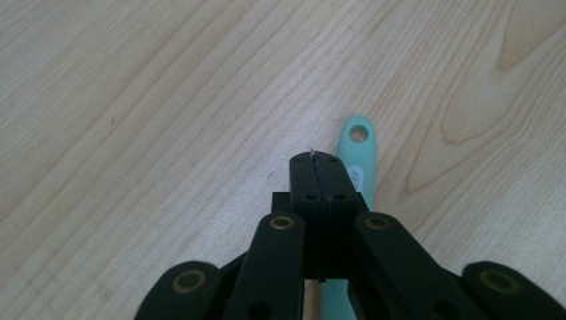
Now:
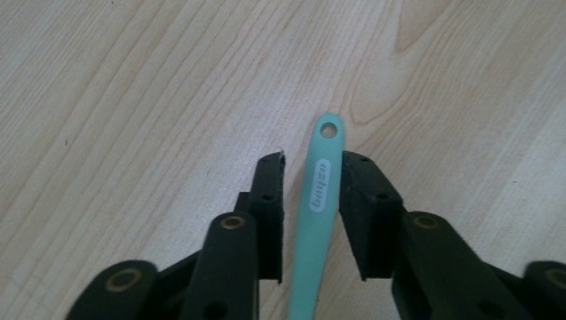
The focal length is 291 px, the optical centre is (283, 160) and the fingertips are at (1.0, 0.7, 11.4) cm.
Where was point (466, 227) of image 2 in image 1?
out of view
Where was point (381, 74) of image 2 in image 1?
[480, 90]
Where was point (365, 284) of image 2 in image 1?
out of view
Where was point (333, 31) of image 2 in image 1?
[427, 39]
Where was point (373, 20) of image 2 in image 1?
[473, 33]
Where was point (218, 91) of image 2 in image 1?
[293, 85]
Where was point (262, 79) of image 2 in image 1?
[344, 79]
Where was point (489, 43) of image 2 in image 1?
out of view
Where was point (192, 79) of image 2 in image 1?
[265, 70]
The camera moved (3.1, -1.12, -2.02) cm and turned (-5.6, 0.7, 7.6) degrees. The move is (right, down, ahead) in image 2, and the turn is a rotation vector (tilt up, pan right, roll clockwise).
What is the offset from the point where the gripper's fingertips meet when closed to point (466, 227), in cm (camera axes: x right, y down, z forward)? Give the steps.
Same point in image 1: out of view, so can't triangulate
Depth by eye ~ 13.6 cm
Right of the camera ~ 8.7 cm
Down from the camera ~ 3.2 cm
From the fingertips = (right, down, depth) - fingertips = (8.7, 3.2, 13.6) - (1.0, 0.7, 11.4) = (7.7, 2.5, 2.2) cm
Between the fingers? no
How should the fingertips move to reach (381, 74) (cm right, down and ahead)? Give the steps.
Same point in image 1: (480, 90)
Lens distortion: small
Corrected for the turn = (480, 90) rotated by (5.6, -0.7, -7.6) degrees = (468, 34)
Parallax in x = 468 - 381 = 87 px
Pixels from centre = 468 - 283 = 185 px
Depth = (focal length * move right - pixels from centre * move ahead) / parallax = (291 * 3.1 - 185 * (-2.02)) / 87 = (902.1 - (-373.7)) / 87 = 1275.8 / 87 = 14.7 cm
Right of the camera = (x - centre x) * depth / focal length = (381 - 283) * 14.7 / 291 = 5.0 cm
Down from the camera = (y - centre y) * depth / focal length = (74 - 160) * 14.7 / 291 = -4.3 cm
From the fingertips = (right, down, depth) - fingertips = (5.0, -4.3, 14.7) - (1.0, 0.7, 11.4) = (4.0, -5.0, 3.3) cm
Between the fingers? no
